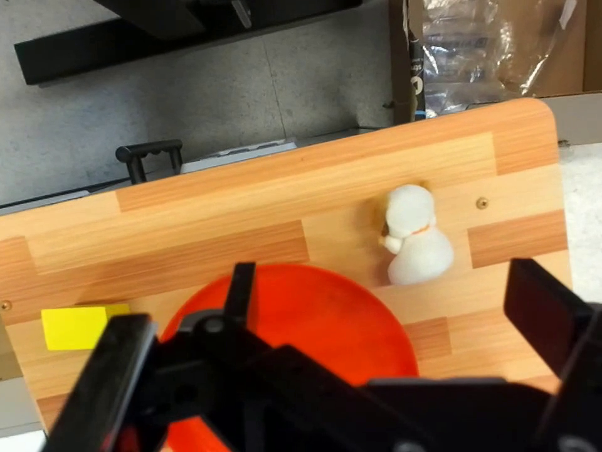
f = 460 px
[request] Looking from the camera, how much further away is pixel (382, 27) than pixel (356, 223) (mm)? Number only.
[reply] 533
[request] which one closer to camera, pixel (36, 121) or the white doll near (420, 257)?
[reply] white doll near (420, 257)
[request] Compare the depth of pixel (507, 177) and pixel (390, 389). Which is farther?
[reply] pixel (507, 177)
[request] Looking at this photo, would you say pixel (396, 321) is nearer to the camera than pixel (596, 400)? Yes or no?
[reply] no
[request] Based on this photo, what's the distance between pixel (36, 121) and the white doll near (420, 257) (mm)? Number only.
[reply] 866
